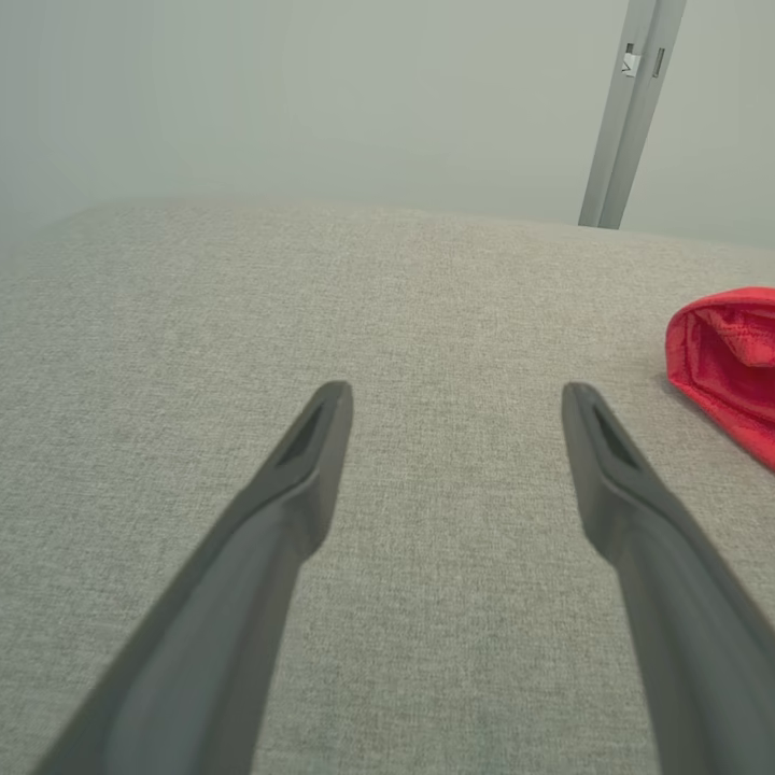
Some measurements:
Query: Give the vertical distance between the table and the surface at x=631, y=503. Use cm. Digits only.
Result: 12.0
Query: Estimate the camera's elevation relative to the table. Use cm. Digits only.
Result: 18.4
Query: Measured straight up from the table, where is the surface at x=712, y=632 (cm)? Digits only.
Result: 12.3
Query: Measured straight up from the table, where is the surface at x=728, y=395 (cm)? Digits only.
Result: 1.6
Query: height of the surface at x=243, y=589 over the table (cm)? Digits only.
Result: 11.6
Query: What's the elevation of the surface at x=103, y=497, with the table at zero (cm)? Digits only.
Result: 0.0
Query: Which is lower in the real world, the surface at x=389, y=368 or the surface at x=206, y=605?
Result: surface at x=389, y=368
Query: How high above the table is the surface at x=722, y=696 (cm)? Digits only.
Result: 12.4
